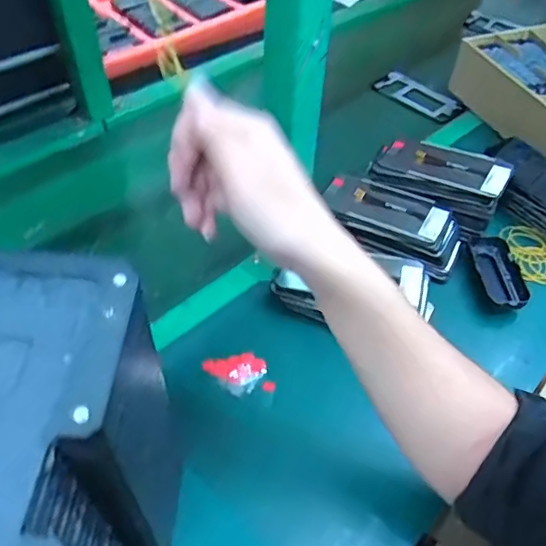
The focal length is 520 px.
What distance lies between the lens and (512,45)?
0.899 meters

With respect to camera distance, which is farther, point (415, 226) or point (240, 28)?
point (240, 28)

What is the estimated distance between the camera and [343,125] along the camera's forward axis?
39.79 inches

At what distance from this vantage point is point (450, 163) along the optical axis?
66.5 centimetres

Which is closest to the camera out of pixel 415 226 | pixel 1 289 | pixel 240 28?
pixel 1 289

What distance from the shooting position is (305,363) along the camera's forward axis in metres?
0.548

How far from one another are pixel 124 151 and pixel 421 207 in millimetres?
462

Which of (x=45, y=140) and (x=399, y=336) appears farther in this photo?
(x=45, y=140)

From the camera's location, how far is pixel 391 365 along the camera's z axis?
35.1 centimetres

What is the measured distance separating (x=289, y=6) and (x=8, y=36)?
0.645 m

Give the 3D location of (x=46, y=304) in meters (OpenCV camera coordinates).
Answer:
(-0.117, 0.017, 0.274)

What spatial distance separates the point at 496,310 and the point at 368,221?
186 mm

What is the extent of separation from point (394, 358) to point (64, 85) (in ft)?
2.370

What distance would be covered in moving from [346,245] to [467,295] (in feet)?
1.111

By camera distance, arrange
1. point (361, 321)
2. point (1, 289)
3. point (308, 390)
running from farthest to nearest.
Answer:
point (308, 390), point (361, 321), point (1, 289)

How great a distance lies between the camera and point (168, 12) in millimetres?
969

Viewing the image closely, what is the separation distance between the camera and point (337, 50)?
933 millimetres

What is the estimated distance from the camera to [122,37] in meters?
0.895

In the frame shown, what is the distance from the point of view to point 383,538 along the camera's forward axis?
17.24 inches

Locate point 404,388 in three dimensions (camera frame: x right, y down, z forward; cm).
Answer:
(9.2, 8.0, 35.3)

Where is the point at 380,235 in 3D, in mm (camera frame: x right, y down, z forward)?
(132, -45, 637)

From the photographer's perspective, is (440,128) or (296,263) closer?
(296,263)

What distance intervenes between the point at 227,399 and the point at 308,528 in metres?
0.146
